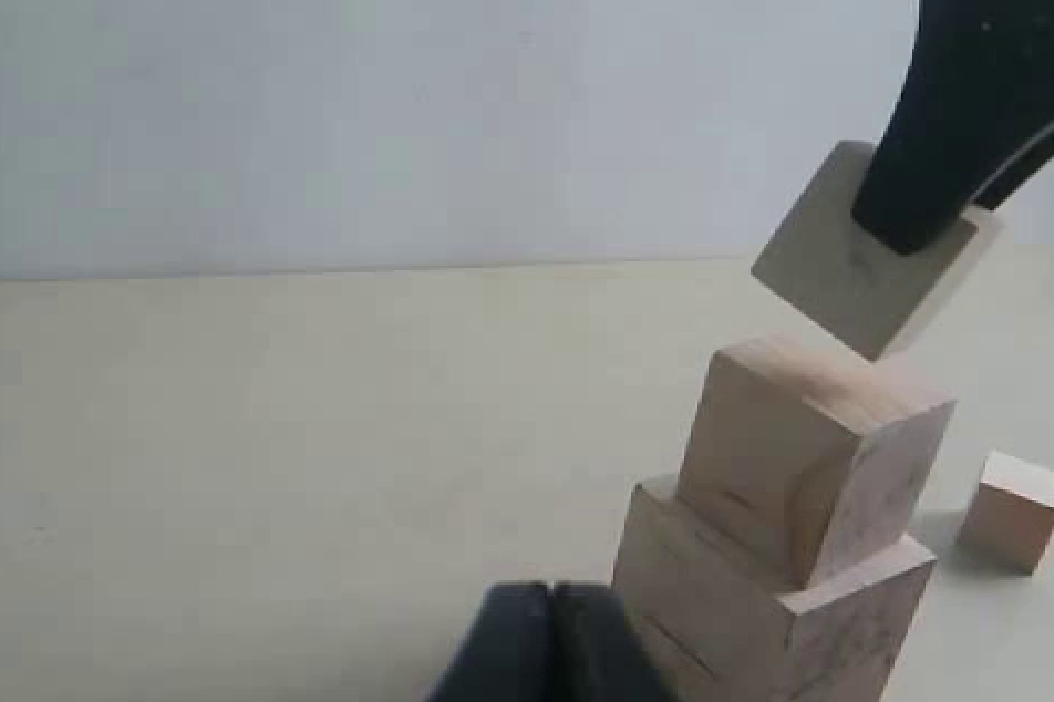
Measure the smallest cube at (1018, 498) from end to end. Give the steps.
True span ≈ 5.0 cm
Edge pixels: (997, 558), (1031, 464)
Apparent span = √((1031 − 997)² + (558 − 464)²) = 100 px
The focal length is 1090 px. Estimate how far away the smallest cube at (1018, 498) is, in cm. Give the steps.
Depth = focal length × true span / apparent span = 1090 × 5.0 / 100 = 54.5 cm
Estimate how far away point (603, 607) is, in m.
0.110
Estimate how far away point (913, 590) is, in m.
0.393
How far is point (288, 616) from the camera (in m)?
0.426
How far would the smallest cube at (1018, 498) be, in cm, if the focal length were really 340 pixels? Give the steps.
Depth = focal length × true span / apparent span = 340 × 5.0 / 100 = 17.0 cm
